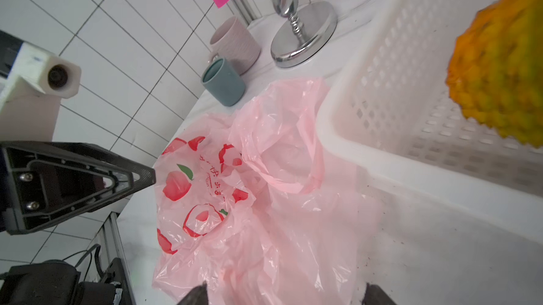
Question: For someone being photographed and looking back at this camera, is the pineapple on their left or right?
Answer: left

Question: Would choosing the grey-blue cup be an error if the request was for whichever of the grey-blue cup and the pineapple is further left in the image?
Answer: no

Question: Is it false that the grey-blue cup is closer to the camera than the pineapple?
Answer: yes

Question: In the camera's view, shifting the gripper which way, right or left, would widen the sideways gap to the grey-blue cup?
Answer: right

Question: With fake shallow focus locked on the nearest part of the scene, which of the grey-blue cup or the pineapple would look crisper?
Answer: the pineapple

